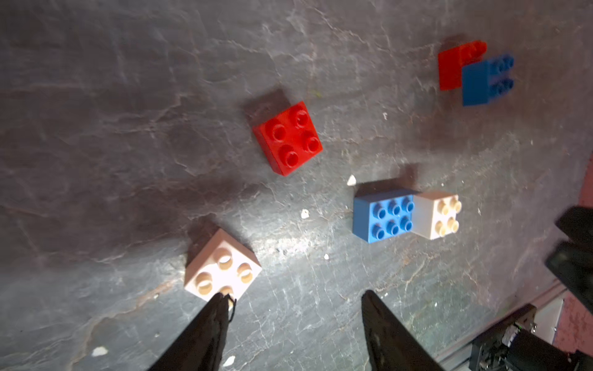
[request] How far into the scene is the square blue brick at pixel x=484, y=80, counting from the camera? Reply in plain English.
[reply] The square blue brick at pixel x=484, y=80 sits 169 mm from the camera.
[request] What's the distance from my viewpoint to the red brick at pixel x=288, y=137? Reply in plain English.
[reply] The red brick at pixel x=288, y=137 has a depth from the camera of 123 mm.
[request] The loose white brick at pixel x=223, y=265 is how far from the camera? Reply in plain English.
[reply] The camera sees the loose white brick at pixel x=223, y=265 at a depth of 119 mm.
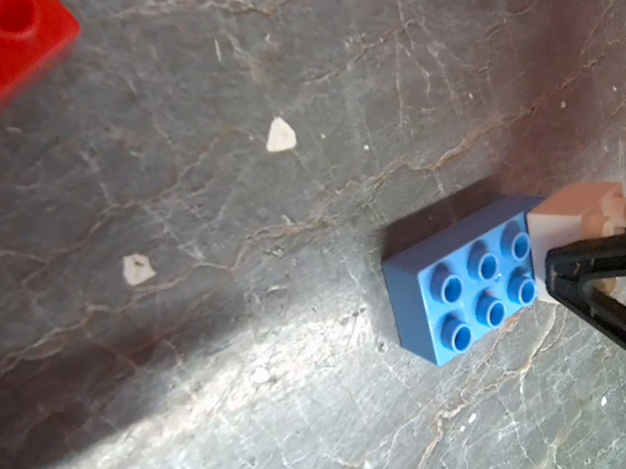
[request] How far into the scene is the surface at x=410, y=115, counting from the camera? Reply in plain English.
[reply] The surface at x=410, y=115 sits 154 mm from the camera.
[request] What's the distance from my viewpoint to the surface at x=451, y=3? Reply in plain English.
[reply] The surface at x=451, y=3 has a depth from the camera of 157 mm.
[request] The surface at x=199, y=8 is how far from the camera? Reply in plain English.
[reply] The camera sees the surface at x=199, y=8 at a depth of 123 mm.
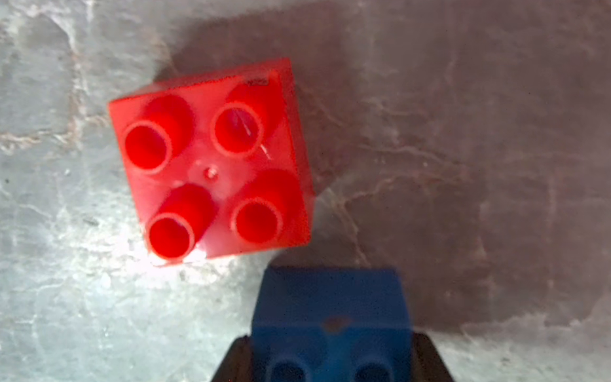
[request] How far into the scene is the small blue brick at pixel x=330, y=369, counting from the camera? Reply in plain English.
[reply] The small blue brick at pixel x=330, y=369 sits 95 mm from the camera.
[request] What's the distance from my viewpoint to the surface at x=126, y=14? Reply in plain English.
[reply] The surface at x=126, y=14 has a depth from the camera of 92 mm.
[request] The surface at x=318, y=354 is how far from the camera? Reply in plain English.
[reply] The camera sees the surface at x=318, y=354 at a depth of 94 mm.
